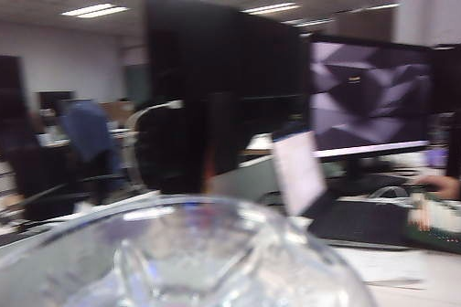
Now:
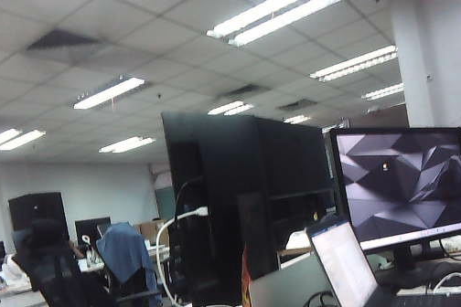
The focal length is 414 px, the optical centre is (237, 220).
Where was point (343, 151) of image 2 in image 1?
[319, 59]
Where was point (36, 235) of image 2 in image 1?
[2, 104]
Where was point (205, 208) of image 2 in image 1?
[177, 102]
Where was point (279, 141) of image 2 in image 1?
[256, 39]
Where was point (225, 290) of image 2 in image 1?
[188, 181]
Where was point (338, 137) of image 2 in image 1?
[317, 44]
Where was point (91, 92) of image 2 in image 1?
out of view
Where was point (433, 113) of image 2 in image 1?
[420, 24]
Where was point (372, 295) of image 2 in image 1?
[320, 198]
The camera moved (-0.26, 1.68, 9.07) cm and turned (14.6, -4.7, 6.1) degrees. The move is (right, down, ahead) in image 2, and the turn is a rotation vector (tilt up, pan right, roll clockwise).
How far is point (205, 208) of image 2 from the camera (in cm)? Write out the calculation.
Match in image 1: (177, 102)
Lens distortion: small
Without the rotation = (177, 102) rotated by (-14.6, 4.7, -6.1) degrees = (207, 216)
Shift in y = 216 - 208 = 8 px, too small to triangulate
Estimated depth ~ 99.8 cm
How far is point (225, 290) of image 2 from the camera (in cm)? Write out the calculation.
Match in image 1: (188, 181)
Lens distortion: small
Without the rotation = (188, 181) rotated by (-14.6, 4.7, -6.1) degrees = (224, 291)
Shift in x = 224 - 225 = -1 px, too small to triangulate
Estimated depth ~ 101.9 cm
